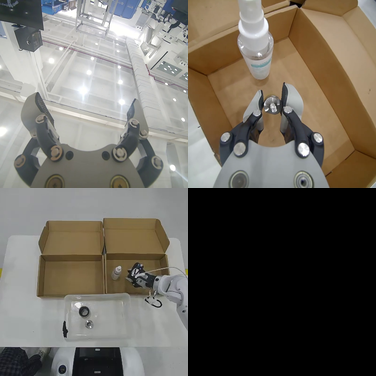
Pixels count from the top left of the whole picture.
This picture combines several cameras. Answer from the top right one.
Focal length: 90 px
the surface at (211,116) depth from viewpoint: 0.120 metres
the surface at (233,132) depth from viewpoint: 0.073 metres
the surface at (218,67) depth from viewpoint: 0.160 metres
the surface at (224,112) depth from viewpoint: 0.158 metres
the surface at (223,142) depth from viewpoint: 0.062 metres
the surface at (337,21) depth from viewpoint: 0.196 metres
